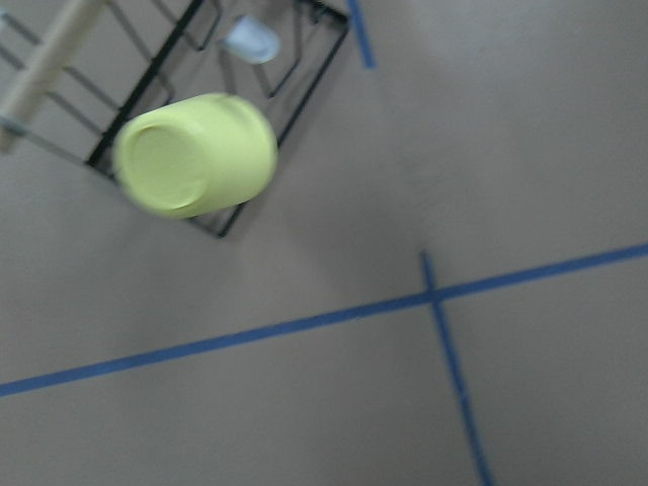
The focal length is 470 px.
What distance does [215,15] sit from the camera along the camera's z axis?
0.422 meters

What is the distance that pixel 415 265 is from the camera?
384 millimetres

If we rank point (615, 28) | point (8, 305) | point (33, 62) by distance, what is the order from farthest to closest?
point (615, 28) > point (8, 305) > point (33, 62)

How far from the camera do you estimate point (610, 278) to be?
14.93 inches

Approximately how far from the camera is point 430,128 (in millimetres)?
404

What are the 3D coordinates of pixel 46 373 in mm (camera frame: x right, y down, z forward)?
(-222, 101, 374)

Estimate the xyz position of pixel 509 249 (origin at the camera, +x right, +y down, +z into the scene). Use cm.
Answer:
(15.1, 0.3, 38.5)

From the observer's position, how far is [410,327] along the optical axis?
375 millimetres

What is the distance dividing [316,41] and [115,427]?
364 millimetres

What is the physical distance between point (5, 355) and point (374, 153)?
1.125 ft

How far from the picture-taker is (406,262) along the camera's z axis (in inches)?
15.13

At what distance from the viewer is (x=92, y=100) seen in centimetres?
41.3

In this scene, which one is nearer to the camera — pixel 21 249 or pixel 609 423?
pixel 609 423

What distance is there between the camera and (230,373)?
0.372 metres

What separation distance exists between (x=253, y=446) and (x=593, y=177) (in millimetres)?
352

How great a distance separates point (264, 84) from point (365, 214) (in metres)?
0.144

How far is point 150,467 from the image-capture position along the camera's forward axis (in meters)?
0.361

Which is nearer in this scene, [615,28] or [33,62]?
[33,62]

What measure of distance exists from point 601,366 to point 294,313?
0.245m

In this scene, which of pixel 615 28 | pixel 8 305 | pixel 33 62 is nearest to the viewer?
pixel 33 62

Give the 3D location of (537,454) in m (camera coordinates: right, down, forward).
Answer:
(0.162, 0.159, 0.358)

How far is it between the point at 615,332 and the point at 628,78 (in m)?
0.221

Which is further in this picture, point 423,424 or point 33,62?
point 423,424
